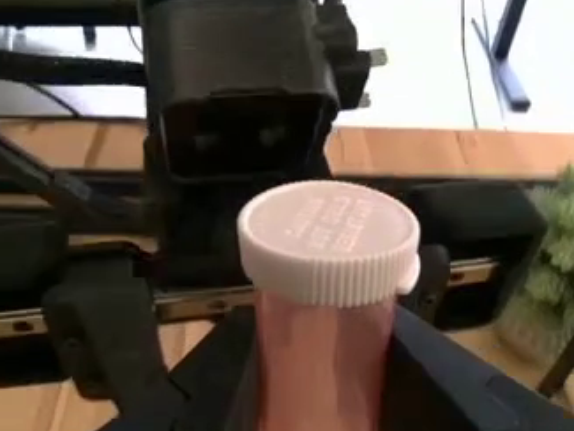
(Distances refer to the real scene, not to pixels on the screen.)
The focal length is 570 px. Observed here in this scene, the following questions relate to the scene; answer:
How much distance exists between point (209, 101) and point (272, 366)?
0.076m

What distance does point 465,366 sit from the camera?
78 mm

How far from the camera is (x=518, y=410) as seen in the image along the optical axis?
0.216 feet

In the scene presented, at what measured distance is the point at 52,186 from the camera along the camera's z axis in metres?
0.485

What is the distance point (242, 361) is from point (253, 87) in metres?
0.082

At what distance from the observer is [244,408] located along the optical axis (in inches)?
2.97

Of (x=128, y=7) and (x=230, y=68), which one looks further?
(x=128, y=7)

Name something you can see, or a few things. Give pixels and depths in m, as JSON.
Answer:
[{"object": "pink medicine bottle", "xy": [315, 317], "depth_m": 0.081}]

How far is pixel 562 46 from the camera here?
2.702 meters

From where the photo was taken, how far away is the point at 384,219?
8.8 centimetres

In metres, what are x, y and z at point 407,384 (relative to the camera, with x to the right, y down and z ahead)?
(0.017, 0.024, 0.081)

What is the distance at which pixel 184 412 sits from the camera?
6.4 cm

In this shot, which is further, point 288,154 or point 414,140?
point 414,140

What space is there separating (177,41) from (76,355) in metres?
0.089

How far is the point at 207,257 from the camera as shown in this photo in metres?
0.162

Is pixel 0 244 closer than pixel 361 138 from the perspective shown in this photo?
Yes

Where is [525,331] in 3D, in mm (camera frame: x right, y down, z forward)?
(176, 86, 427)

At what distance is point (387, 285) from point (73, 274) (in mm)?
101
